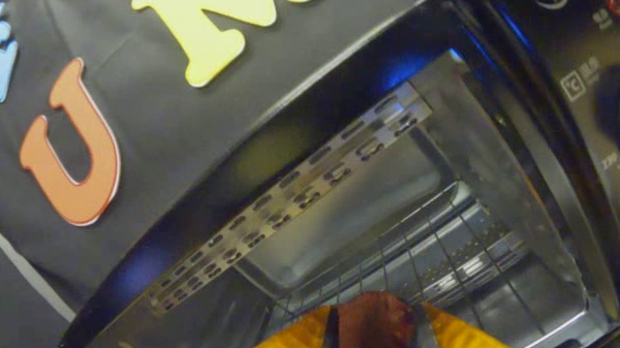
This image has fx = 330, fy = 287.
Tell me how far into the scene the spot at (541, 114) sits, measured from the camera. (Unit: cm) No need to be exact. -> 7 centimetres
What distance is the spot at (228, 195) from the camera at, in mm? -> 90 millimetres
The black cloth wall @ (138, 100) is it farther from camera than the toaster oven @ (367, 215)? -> yes
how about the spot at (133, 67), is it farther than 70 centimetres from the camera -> no
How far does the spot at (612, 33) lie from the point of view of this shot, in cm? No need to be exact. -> 5 centimetres
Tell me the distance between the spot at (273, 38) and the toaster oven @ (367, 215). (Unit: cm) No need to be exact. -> 33 centimetres
